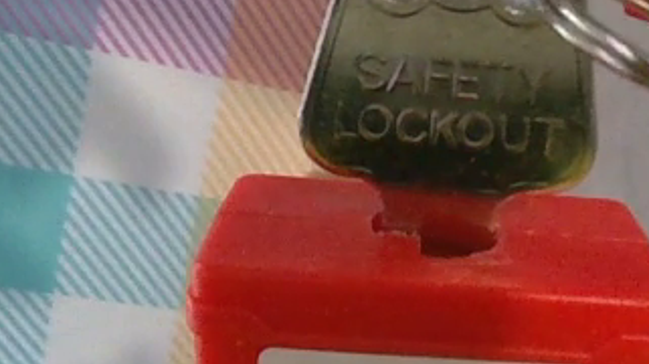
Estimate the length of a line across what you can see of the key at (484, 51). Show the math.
Actual size ~ 2.0 cm
Opposite edges: (323, 30), (588, 66)
Size in pixels = sqrt((588 - 323)**2 + (66 - 30)**2) = 267 px
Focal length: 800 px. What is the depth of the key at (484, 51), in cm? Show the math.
Depth = focal length * actual size / size in pixels = 800 * 2.0 / 267 = 6.0 cm
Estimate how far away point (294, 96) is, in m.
0.581
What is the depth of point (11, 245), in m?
0.552
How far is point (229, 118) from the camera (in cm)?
57.3
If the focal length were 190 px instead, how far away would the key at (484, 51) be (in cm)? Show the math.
Depth = focal length * actual size / size in pixels = 190 * 2.0 / 267 = 1.4 cm
